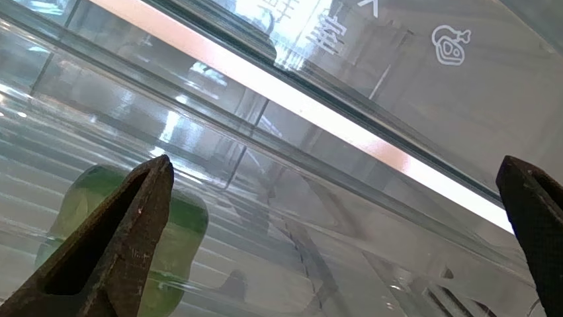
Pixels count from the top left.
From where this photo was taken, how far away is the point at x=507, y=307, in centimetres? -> 24.1 cm
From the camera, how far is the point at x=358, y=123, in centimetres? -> 20.1 cm
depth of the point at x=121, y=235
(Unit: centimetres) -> 9.0 cm
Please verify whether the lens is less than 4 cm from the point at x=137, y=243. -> no
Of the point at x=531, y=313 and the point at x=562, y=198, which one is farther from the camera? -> the point at x=531, y=313
